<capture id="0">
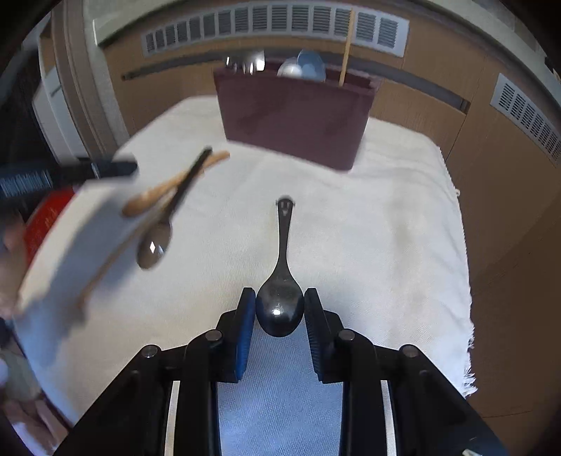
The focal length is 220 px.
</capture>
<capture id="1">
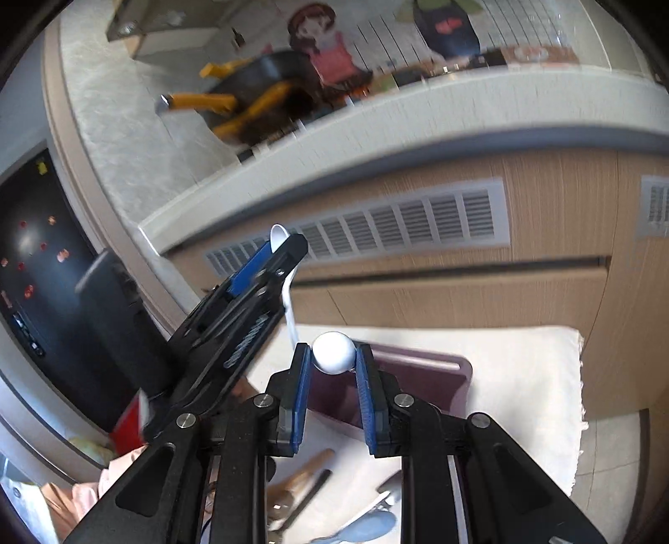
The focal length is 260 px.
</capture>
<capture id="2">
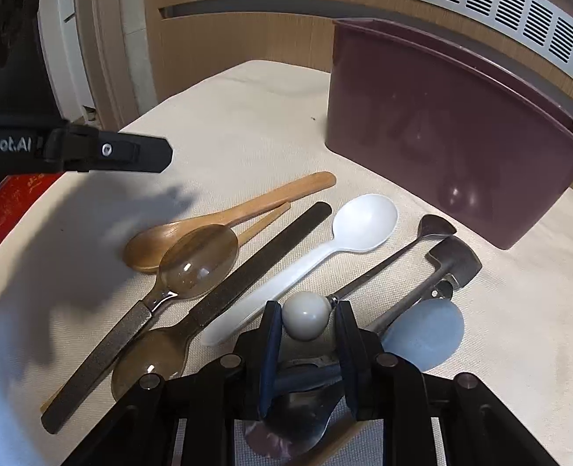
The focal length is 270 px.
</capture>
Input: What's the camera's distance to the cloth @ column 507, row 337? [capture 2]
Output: 0.110 m.
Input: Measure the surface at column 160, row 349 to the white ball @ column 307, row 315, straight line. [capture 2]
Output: 0.072 m.
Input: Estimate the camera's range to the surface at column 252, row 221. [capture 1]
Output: 0.397 m.
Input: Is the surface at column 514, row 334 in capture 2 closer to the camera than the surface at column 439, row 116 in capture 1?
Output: Yes.
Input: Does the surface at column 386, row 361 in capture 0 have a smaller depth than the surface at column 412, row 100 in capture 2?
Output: Yes.
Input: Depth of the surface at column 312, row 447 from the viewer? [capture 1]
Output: 0.300 m.
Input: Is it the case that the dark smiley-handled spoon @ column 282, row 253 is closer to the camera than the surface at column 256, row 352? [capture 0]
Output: No.
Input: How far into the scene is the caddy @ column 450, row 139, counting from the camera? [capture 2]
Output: 0.134 m.
